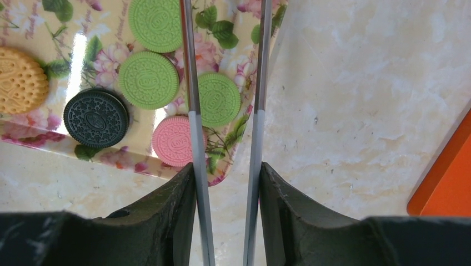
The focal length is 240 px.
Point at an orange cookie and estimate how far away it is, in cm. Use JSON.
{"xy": [23, 78], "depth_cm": 17.1}
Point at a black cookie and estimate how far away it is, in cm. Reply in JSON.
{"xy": [95, 112], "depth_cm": 18.1}
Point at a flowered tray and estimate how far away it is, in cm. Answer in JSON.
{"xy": [73, 32], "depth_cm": 17.5}
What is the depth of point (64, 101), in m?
0.19
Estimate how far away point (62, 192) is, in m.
0.21
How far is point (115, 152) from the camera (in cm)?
20.1
